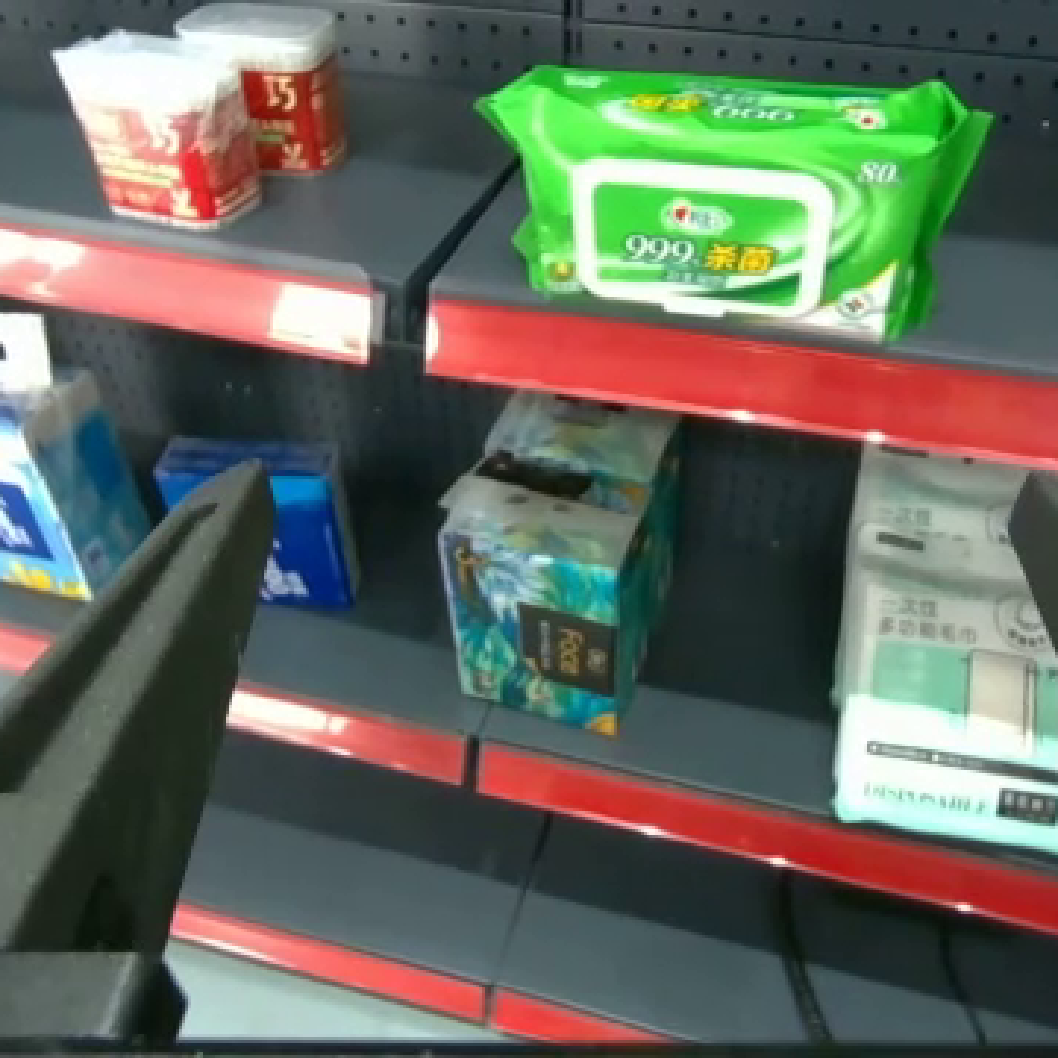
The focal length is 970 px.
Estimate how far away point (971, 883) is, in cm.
68.8
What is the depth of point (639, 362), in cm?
48.1
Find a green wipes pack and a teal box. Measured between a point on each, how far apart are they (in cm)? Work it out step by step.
Green wipes pack: at (739, 195), depth ≈ 41.6 cm
Teal box: at (13, 451), depth ≈ 73.4 cm
Offset across the image ≈ 50.8 cm
Depth offset = 73.4 − 41.6 = 31.8 cm
Distance = √(offset across the image² + depth offset²) = √(50.8² + 31.8²) = 59.9 cm
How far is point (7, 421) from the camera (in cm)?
72.1
